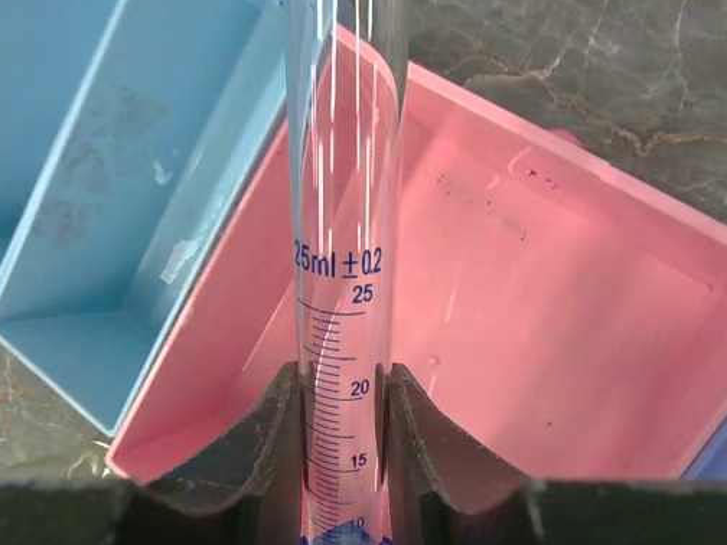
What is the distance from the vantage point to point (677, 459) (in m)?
0.150

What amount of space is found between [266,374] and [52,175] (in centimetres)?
11.7

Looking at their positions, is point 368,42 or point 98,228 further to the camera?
point 98,228

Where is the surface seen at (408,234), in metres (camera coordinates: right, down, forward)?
(0.019, -0.016, 0.236)

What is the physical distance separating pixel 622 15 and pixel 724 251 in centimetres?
11.5

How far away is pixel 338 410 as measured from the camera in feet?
0.392

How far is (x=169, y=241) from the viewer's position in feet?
0.879

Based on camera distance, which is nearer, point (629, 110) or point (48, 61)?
point (629, 110)

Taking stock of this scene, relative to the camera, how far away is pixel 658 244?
183mm

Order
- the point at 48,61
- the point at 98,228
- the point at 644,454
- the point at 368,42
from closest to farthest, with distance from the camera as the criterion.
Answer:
the point at 368,42 → the point at 644,454 → the point at 98,228 → the point at 48,61

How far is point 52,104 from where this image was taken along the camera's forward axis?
275mm

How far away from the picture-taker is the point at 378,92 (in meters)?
0.098

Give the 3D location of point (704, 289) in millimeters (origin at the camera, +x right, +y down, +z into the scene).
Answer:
(123, 6, 203)

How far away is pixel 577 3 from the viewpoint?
221mm

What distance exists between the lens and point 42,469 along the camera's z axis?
296 millimetres

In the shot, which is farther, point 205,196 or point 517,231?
point 205,196

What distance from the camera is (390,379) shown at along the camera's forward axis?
12.5 centimetres

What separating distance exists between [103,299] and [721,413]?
0.805 feet

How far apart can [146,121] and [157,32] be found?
0.035 m

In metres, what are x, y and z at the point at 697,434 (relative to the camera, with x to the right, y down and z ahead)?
(0.088, 0.043, 0.147)

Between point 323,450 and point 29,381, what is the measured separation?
0.247 m

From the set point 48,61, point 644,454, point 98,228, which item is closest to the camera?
point 644,454

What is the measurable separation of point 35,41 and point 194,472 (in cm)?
24.9
